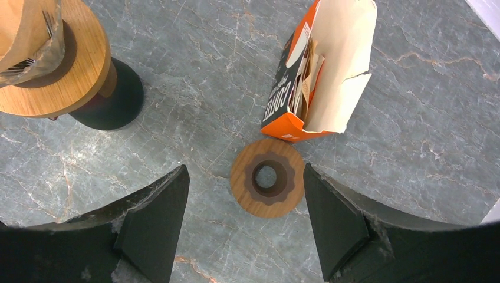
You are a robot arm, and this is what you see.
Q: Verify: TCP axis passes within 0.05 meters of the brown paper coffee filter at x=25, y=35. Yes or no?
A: No.
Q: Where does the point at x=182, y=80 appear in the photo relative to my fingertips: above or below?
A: Above.
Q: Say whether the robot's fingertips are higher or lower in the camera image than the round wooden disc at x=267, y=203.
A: Higher.
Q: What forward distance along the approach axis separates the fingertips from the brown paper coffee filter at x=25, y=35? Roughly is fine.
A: 3 centimeters.
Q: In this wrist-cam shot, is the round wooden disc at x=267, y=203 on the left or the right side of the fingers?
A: Right.
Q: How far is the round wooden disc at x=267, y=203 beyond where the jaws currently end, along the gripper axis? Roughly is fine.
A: 6 centimeters.
